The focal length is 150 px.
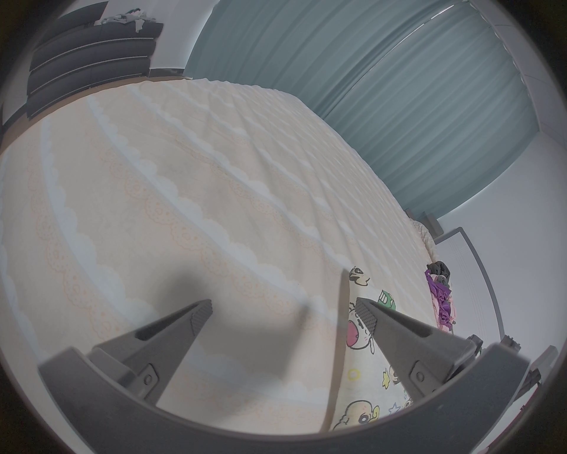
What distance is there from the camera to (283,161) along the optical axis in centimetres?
24.0

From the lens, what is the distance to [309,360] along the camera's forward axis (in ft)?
0.331

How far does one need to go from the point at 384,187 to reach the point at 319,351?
1.106 meters

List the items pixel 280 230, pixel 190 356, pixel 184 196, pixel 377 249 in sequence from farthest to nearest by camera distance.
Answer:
pixel 377 249 > pixel 280 230 > pixel 184 196 > pixel 190 356

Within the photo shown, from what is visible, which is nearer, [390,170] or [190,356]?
[190,356]

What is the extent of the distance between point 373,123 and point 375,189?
2.851ft

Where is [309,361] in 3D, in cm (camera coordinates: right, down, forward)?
(2.2, 11.0, 10.0)

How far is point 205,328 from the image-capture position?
0.256ft

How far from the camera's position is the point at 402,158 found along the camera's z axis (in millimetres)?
1104

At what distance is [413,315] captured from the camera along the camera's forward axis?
0.902ft

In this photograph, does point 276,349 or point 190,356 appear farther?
point 276,349

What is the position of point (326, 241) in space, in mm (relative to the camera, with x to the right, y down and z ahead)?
(57, 19, 195)

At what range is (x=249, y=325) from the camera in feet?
0.307

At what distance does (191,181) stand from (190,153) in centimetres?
4.1

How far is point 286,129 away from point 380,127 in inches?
47.60

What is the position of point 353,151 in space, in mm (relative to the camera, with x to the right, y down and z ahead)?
(439, -474, 851)

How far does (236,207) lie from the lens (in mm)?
139

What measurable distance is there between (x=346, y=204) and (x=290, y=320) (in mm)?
261

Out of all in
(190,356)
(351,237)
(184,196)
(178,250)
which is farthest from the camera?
(351,237)

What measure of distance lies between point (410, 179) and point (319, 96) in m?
1.143

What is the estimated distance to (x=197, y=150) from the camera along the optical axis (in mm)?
145

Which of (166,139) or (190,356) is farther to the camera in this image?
(166,139)

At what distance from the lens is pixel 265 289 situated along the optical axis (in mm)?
115
